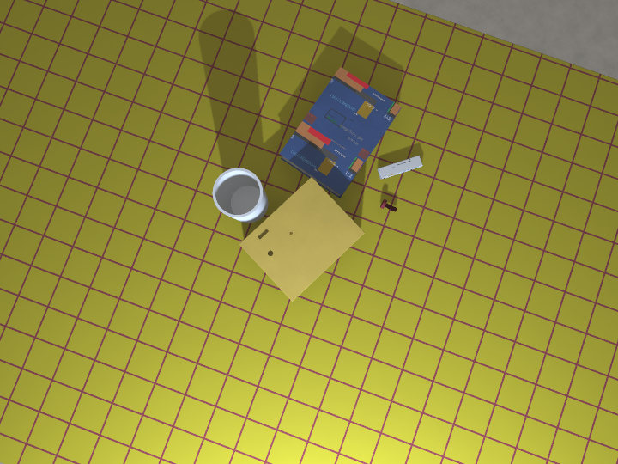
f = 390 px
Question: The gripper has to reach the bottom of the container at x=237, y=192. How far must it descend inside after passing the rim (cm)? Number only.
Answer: 10

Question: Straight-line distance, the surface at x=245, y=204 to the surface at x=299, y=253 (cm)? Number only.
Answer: 13

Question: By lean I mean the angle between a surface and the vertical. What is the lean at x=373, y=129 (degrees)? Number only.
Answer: 90

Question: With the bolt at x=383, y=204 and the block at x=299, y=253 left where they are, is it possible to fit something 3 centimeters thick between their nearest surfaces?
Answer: yes

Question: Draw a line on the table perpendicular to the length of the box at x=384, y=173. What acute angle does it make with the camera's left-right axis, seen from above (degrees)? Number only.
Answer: 72

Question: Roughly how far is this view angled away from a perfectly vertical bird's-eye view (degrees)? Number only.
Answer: 5

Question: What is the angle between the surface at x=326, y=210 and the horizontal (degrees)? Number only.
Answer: 0

